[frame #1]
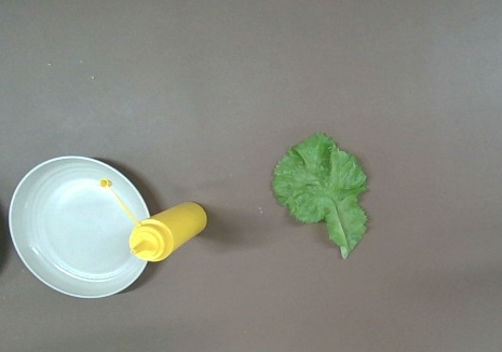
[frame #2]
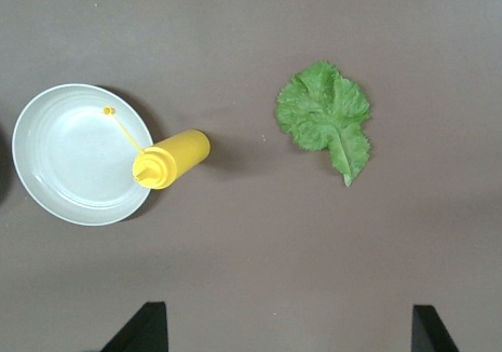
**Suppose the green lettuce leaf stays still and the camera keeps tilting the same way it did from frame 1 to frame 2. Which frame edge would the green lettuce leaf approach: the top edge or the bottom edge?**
the top edge

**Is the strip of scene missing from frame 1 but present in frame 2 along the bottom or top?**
bottom

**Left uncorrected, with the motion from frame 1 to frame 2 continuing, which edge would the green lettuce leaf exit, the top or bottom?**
top

